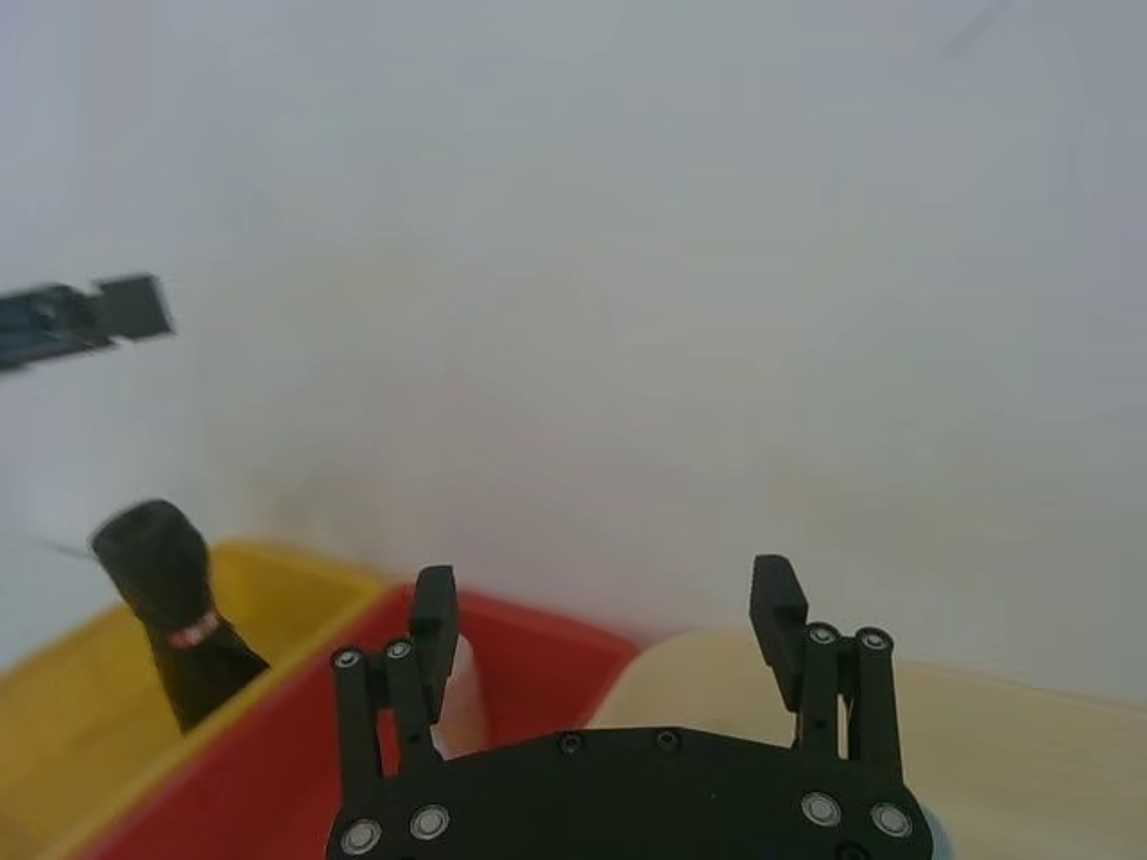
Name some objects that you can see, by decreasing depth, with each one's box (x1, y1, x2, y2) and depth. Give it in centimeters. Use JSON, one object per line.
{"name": "yellow plastic bin", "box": [0, 541, 389, 860], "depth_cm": 46.1}
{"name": "black bottle", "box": [91, 500, 267, 733], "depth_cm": 38.0}
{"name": "red plastic bin", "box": [79, 588, 636, 860], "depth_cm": 37.7}

